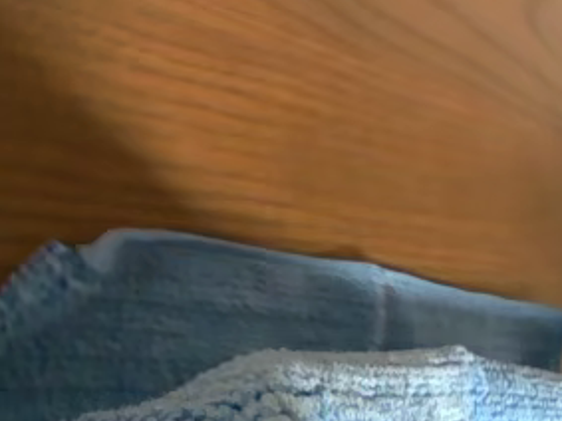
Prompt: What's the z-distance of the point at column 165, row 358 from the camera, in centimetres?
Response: That's 17.1cm.

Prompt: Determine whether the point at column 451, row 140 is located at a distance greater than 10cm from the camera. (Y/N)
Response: Y.

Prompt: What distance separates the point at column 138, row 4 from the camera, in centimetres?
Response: Roughly 18.8cm.

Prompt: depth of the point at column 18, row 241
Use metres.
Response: 0.152m or so.

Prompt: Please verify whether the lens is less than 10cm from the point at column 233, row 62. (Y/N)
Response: N.

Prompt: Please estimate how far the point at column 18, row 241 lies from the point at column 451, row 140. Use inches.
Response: My estimate is 8.5in.

